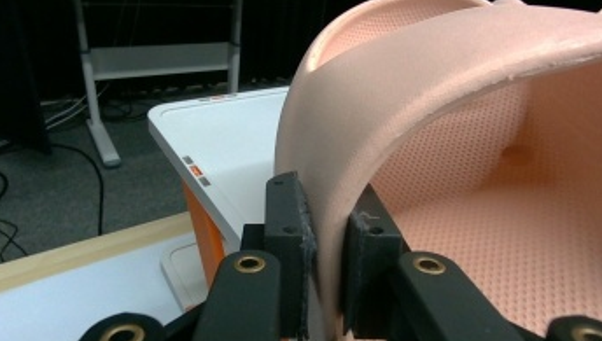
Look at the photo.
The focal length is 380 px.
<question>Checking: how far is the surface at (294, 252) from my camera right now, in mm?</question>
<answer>about 76 millimetres</answer>
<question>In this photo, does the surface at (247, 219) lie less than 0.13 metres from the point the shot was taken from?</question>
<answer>nope</answer>
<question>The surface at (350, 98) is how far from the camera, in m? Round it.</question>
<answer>about 0.09 metres</answer>
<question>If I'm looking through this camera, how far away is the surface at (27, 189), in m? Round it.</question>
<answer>about 1.41 metres</answer>
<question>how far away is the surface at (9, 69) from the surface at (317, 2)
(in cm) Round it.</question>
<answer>about 132 centimetres</answer>
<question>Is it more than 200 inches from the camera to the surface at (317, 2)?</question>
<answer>nope</answer>
